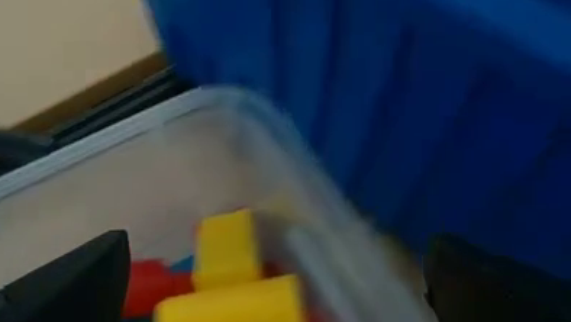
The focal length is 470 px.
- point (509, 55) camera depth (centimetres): 13
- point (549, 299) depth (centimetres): 8
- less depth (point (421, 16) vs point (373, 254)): point (421, 16)
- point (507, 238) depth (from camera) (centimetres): 21
